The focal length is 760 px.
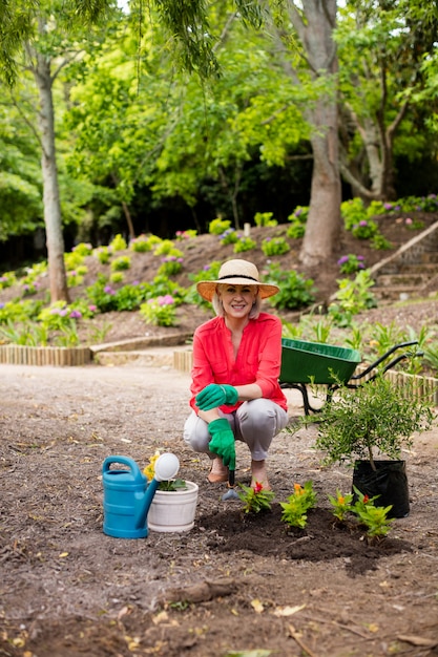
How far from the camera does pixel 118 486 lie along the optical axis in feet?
10.2

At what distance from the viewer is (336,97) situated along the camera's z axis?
42.0 ft

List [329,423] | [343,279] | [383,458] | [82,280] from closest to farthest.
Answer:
[329,423]
[383,458]
[343,279]
[82,280]

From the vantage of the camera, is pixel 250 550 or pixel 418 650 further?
pixel 250 550

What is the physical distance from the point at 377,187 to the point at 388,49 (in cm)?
576

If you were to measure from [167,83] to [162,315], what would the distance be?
3.43 meters

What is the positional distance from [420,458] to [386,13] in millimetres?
4686

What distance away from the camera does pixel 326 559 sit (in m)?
2.96

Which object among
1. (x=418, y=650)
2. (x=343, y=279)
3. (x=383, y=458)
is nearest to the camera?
(x=418, y=650)

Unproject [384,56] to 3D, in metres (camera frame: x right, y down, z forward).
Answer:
(2.36, -3.88, 10.76)

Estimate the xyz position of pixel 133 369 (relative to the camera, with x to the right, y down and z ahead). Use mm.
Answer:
(-1045, 510, 9281)

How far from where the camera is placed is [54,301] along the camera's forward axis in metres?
12.1

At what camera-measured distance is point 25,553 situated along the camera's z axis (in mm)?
2955

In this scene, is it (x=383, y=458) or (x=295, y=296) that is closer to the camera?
(x=383, y=458)

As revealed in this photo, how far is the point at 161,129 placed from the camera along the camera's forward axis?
1183 cm

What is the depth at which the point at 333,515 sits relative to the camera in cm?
341

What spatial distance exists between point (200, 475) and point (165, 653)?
1959mm

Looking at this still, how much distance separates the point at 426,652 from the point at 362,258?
1048cm

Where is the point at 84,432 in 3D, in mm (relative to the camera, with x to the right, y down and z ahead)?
(-925, 719, 5195)

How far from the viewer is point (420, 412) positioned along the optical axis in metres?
3.52

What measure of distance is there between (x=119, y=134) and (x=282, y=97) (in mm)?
2728

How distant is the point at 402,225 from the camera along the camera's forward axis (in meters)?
13.8

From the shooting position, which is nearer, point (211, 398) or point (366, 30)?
point (211, 398)
